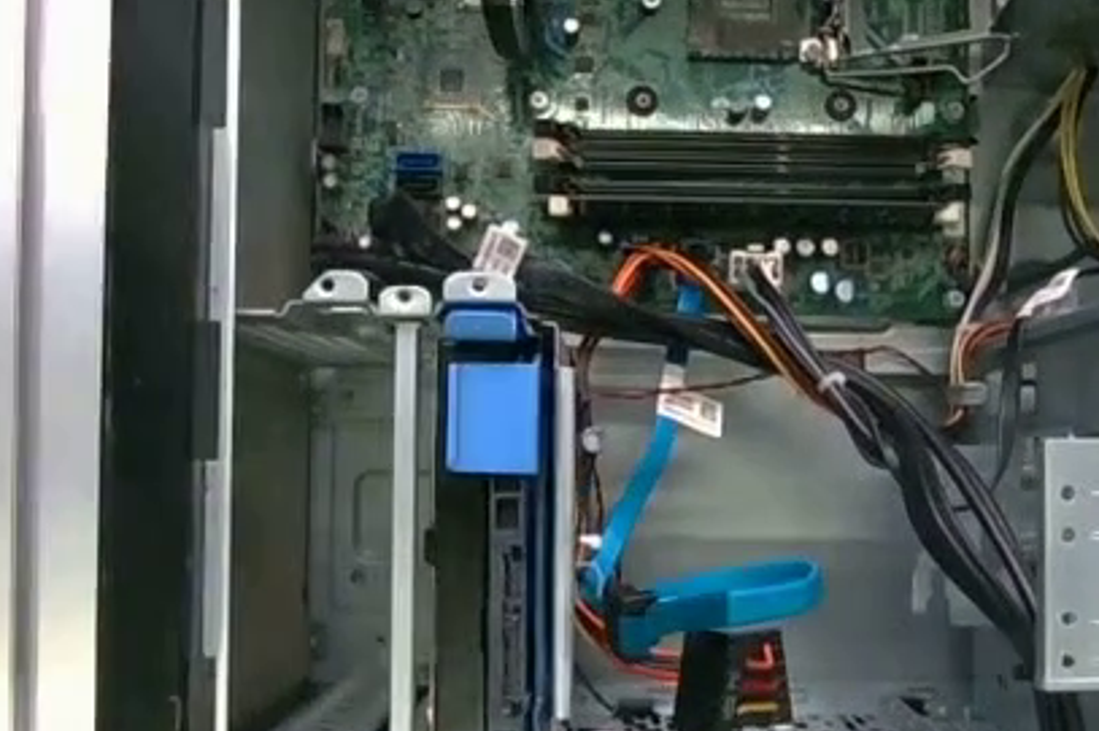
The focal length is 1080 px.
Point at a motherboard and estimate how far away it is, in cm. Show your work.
Pixel: (641, 4)
Edges: (322, 44), (1005, 44)
Size in pixels = 1005 - 322 = 683 px
Real size ≈ 24.8 cm
Depth = focal length × real size / size in pixels = 1080 × 24.8 / 683 = 39.2 cm
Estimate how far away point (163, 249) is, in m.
0.237
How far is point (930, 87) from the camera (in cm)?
40.5
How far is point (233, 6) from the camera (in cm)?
24.6
